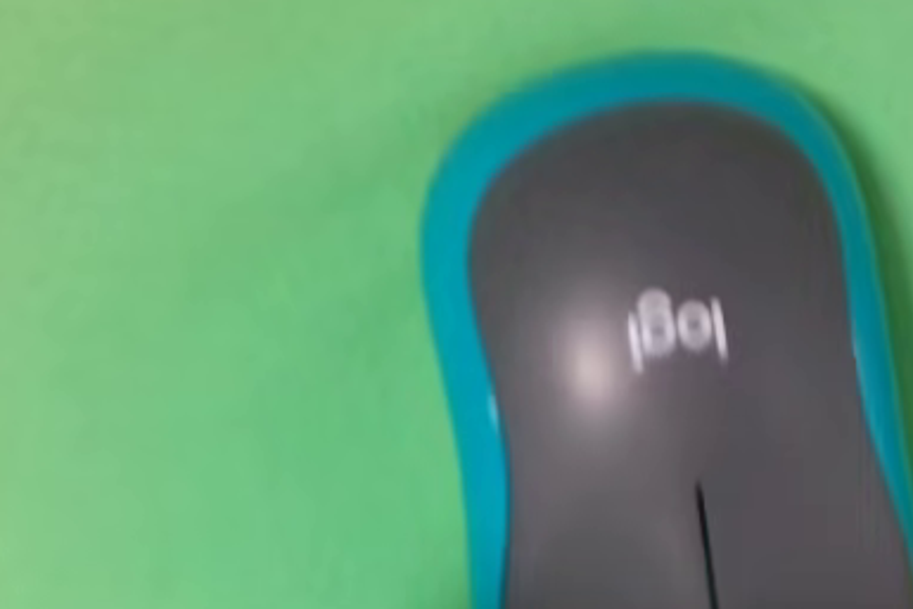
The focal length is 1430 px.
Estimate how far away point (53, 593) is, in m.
0.20
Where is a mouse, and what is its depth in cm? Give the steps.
Location: (698, 463)
Endpoints: (459, 465), (900, 402)
Span in pixels = √((900 - 459)² + (465 - 402)²) = 445 px
Actual span ≈ 5.3 cm
Distance = focal length × actual span / span in pixels = 1430 × 5.3 / 445 = 17.0 cm
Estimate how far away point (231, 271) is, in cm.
19.1
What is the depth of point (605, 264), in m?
0.17
